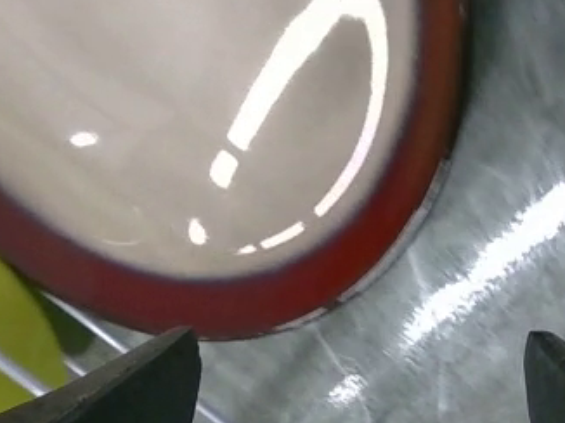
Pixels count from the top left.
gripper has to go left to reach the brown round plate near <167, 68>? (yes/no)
Yes.

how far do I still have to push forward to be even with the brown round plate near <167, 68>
7.9 cm.

